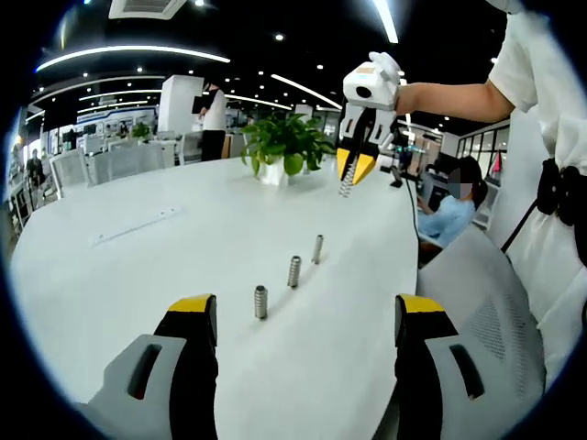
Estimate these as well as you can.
Give a pixel on any pins, and its distance along the optical axis in cm.
294,271, 27.6 centimeters
